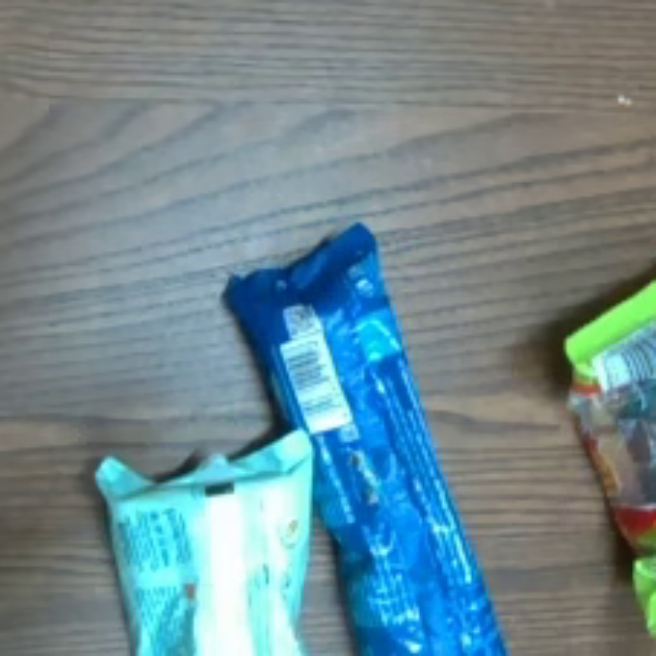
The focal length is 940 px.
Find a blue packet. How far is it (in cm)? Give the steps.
Pixel: (313, 313)
Edges: (318, 510), (439, 469)
Apparent size = √((439 - 318)² + (510 - 469)²) = 128 px
True size ≈ 4.8 cm
Distance from the camera = focal length · true size / apparent size = 940 · 4.8 / 128 = 35.2 cm
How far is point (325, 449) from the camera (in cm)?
35.2
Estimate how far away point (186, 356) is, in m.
0.370
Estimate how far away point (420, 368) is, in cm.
38.8
